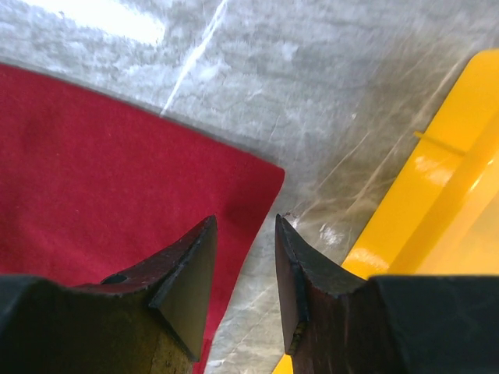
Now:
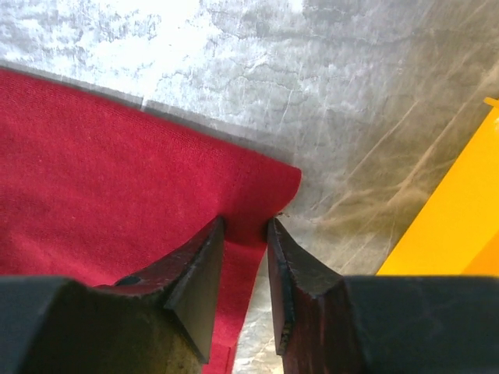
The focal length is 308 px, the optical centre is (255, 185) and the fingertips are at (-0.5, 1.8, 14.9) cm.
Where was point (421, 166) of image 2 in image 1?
[372, 181]
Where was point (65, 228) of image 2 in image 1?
[69, 220]
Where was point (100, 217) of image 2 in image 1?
[102, 212]
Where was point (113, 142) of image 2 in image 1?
[129, 139]
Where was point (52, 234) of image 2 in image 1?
[57, 224]
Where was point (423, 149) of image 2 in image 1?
[373, 168]
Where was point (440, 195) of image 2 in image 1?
[386, 205]
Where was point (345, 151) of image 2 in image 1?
[316, 166]
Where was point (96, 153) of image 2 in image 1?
[111, 150]
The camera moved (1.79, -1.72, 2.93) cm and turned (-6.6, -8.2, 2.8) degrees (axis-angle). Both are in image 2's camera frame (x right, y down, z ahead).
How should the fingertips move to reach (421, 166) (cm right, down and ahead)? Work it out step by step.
In image 1: (372, 181)
Lens distortion: small
Without the rotation = (372, 181) rotated by (6.6, 8.2, -2.8) degrees = (426, 136)
Disparity in y = 136 - 166 = -30 px
Pixels from centre = 136 - 185 = -49 px
Depth = (focal length × move down - pixels from centre × move ahead) / disparity = (308 × (-1.72) - (-49) × 2.93) / (-30) = (-529.76 - (-143.57)) / (-30) = -386.19 / (-30) = 12.9 cm
Right of the camera = (x - centre x) × depth / focal length = (421 - 255) × 12.9 / 308 = 7.0 cm
Down from the camera = (y - centre y) × depth / focal length = (166 - 185) × 12.9 / 308 = -0.8 cm
From the fingertips = (right, down, depth) - fingertips = (7.0, -0.8, 12.9) - (-0.5, 1.8, 14.9) = (7.5, -2.6, -2.0) cm
Would the fingertips close on that exact spot? no
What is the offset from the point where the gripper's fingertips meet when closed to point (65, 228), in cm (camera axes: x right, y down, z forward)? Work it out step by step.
In image 1: (69, 220)
Lens distortion: small
Without the rotation = (69, 220) rotated by (6.6, 8.2, -2.8) degrees = (127, 190)
Disparity in x = 127 - 65 = 62 px
Pixels from centre = 127 - 255 = -128 px
Depth = (focal length × move right - pixels from centre × move ahead) / disparity = (308 × 1.79 - (-128) × 2.93) / 62 = (551.32 - (-375.04)) / 62 = 926.36 / 62 = 14.9 cm
Right of the camera = (x - centre x) × depth / focal length = (65 - 255) × 14.9 / 308 = -9.2 cm
Down from the camera = (y - centre y) × depth / focal length = (228 - 185) × 14.9 / 308 = 2.1 cm
From the fingertips = (right, down, depth) - fingertips = (-9.2, 2.1, 14.9) - (-0.5, 1.8, 14.9) = (-8.7, 0.3, 0.0) cm
Would the fingertips close on that exact spot? no
